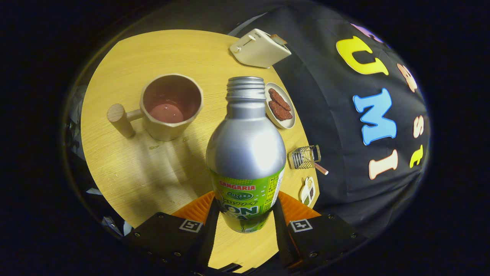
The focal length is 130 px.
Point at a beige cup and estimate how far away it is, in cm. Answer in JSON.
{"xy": [172, 99], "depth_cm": 19.0}
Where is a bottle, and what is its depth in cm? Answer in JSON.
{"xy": [245, 151], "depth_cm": 7.4}
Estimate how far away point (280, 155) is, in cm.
8.5
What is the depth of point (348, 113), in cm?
50.9
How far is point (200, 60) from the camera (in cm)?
30.2
